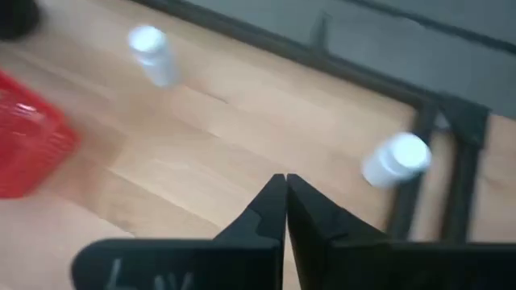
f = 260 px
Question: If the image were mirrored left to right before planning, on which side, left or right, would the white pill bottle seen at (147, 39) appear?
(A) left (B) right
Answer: B

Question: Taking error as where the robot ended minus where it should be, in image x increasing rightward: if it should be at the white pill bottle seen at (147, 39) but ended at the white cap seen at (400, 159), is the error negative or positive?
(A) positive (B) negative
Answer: A

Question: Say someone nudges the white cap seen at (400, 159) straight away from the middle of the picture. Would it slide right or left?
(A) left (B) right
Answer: B

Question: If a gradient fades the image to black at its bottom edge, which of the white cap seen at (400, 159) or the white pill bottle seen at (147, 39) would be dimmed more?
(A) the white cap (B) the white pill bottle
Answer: A

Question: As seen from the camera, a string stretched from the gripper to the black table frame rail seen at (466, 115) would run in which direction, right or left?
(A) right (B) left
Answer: A

